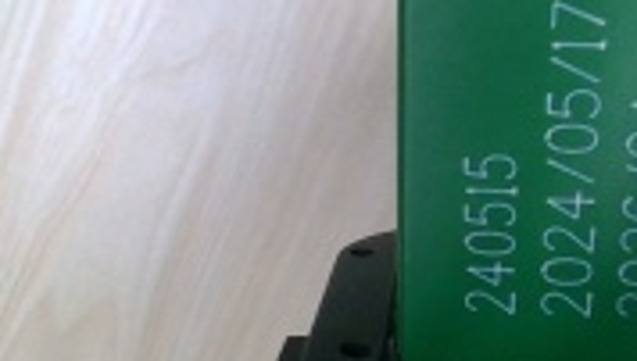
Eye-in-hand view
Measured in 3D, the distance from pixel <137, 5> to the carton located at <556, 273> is 214 mm.
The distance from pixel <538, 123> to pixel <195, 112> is 204 mm.
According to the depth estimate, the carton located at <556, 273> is 72 mm from the camera.
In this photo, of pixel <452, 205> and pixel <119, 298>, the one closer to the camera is pixel <452, 205>.
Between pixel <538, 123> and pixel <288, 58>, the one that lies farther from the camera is pixel <288, 58>.
